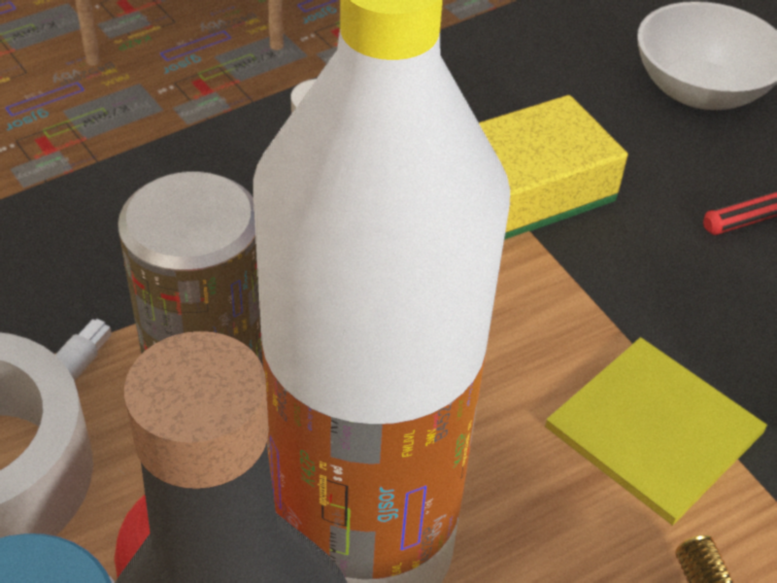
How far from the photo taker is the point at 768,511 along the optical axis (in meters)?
0.58

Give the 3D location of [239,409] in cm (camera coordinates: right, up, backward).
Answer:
(-3.1, -2.5, -24.2)

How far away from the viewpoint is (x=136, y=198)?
0.55 m

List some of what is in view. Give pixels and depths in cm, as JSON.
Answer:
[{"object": "bottle", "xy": [378, 295], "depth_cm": 37.0}, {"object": "can", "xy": [192, 259], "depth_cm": 52.1}]

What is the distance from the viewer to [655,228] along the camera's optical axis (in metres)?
0.72

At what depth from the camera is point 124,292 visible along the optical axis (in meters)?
0.67

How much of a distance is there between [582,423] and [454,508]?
132 millimetres

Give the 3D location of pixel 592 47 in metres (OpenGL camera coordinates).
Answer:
(0.152, 0.182, -0.854)

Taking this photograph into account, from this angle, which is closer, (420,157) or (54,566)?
(420,157)

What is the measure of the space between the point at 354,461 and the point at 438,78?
6.26 inches

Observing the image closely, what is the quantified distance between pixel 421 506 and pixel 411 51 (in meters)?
0.21

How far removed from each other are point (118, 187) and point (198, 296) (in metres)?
0.22

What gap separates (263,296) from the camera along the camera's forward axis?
41.1 centimetres

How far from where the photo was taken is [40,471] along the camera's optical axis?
1.727 feet

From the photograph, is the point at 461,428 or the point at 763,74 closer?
the point at 461,428

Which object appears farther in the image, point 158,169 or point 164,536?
point 158,169

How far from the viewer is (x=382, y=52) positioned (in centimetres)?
33.6

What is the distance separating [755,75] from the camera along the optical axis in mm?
819
